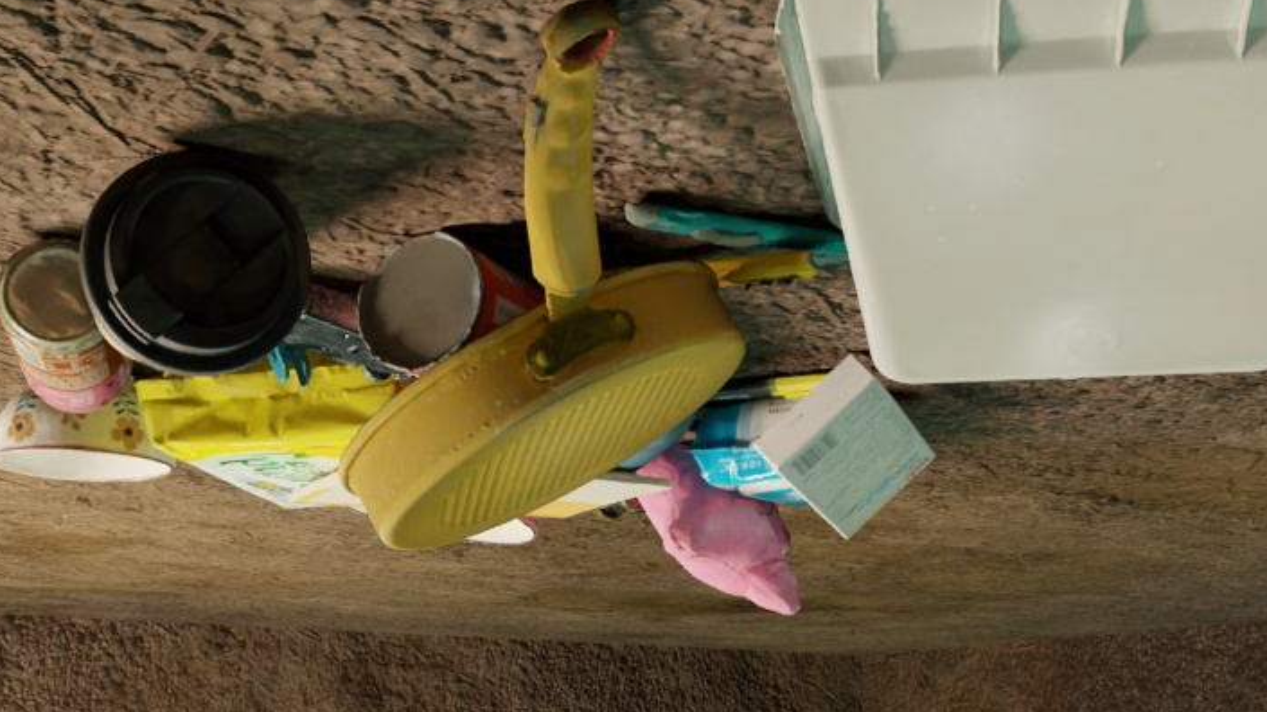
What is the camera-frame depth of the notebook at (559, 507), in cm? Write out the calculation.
Edge pixels: (294, 491), (654, 493)
Physical span across the view ~ 23.3 cm
Apparent span = sqrt((654 - 294)**2 + (493 - 491)**2) = 360 px
Focal length ~ 1650 px
Depth = focal length * physical span / apparent span = 1650 * 23.3 / 360 = 106.8 cm
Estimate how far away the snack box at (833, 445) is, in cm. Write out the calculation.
Edge pixels: (801, 398), (892, 497)
Physical span across the view ~ 8.7 cm
Apparent span = sqrt((892 - 801)**2 + (497 - 398)**2) = 134 px
Depth = focal length * physical span / apparent span = 1650 * 8.7 / 134 = 107.1 cm
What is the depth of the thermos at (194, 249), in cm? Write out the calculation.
Edge pixels: (81, 262), (310, 262)
Physical span across the view ~ 10.0 cm
Apparent span = 310 - 81 = 229 px
Depth = focal length * physical span / apparent span = 1650 * 10.0 / 229 = 72.1 cm
